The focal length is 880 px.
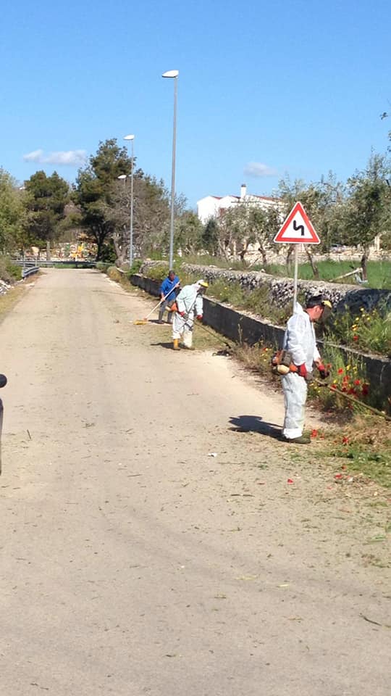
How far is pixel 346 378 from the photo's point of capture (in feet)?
36.0

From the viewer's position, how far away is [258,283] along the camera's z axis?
20.7 meters

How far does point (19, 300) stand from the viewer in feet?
116

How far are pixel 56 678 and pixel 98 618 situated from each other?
71cm

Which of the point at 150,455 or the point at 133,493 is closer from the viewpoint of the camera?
the point at 133,493

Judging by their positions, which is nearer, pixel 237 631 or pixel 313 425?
pixel 237 631

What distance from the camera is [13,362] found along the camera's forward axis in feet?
53.8

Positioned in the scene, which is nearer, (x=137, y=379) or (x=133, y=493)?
(x=133, y=493)

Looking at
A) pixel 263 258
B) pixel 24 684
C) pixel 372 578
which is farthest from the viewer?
pixel 263 258

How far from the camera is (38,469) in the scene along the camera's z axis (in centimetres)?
833

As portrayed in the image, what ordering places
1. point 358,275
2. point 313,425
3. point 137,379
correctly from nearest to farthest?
point 313,425
point 137,379
point 358,275

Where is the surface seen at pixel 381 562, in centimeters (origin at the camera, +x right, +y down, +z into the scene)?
(122, 140, 577)

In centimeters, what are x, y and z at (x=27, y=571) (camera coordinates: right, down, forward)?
(-107, 142, 562)

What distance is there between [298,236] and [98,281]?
42404mm

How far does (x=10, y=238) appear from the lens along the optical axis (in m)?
48.4

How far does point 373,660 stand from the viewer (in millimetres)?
4352

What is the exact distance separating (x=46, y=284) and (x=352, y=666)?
46.5 metres

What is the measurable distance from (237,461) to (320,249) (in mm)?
24293

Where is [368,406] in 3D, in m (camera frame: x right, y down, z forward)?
(1.97, 0.66, 10.05)

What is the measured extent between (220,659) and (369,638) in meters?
0.82

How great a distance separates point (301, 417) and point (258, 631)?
487cm

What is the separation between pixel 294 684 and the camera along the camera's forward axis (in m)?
4.11

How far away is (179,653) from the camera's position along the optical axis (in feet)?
14.5
